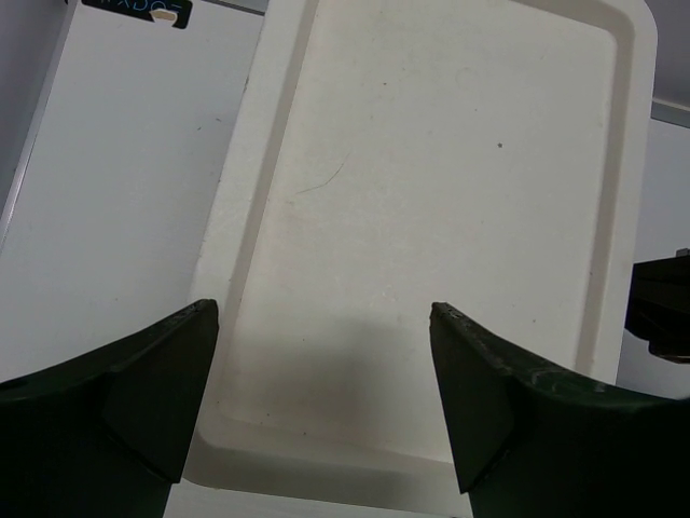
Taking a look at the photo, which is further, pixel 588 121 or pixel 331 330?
pixel 588 121

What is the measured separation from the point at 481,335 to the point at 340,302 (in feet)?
0.31

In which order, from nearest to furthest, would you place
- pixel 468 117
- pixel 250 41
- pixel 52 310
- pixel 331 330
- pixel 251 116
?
pixel 251 116 → pixel 331 330 → pixel 468 117 → pixel 52 310 → pixel 250 41

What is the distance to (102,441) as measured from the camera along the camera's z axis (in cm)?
7.9

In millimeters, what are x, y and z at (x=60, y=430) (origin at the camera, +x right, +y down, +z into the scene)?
(-44, 27, 67)

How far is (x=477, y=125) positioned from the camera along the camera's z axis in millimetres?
215

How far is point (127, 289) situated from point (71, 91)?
21.5 centimetres

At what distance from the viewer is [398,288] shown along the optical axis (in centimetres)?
20.1

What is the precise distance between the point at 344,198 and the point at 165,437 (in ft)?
0.43

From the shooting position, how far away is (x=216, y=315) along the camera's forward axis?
0.496ft

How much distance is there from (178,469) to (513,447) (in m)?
0.09

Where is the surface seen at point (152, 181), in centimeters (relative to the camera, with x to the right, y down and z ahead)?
(-18.8, -8.3, 43.0)

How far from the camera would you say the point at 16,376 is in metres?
0.40

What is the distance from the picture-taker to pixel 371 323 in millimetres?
197

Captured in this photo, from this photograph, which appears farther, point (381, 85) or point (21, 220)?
point (21, 220)

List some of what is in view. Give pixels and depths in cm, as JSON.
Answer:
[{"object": "box", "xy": [431, 215], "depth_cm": 20.7}]

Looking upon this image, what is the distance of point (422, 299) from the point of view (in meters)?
0.20

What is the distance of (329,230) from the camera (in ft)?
0.65
